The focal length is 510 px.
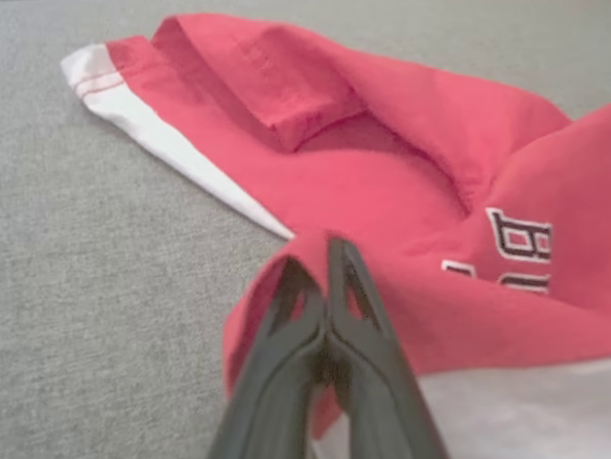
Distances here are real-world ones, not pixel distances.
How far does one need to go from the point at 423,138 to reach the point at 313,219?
52 mm

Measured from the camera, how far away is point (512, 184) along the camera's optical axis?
0.480 feet

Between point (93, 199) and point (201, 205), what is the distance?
35mm

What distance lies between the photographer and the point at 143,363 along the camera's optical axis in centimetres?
13.4

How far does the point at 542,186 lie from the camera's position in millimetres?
147

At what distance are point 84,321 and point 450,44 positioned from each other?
23.8 centimetres

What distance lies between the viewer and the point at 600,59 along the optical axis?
0.960ft

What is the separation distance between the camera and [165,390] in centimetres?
13.0

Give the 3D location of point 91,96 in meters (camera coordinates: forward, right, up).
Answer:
(0.189, -0.079, 0.049)

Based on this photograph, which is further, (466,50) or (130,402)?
(466,50)

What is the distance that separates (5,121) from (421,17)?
0.24 m

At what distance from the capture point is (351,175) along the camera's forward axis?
0.586 feet

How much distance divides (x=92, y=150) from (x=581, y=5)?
14.53 inches

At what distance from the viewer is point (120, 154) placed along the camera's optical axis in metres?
0.18

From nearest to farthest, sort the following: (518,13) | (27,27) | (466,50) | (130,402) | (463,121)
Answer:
(130,402) → (463,121) → (27,27) → (466,50) → (518,13)

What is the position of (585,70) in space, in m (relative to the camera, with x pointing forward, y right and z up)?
(0.276, 0.157, 0.089)

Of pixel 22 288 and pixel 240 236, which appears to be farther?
pixel 240 236

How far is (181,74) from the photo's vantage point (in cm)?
20.0

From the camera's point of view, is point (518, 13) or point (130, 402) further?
point (518, 13)

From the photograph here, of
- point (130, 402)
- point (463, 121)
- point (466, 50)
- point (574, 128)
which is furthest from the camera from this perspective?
point (466, 50)

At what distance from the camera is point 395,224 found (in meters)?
0.17

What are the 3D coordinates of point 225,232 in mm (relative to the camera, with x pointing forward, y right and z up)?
(165, -26, -1)
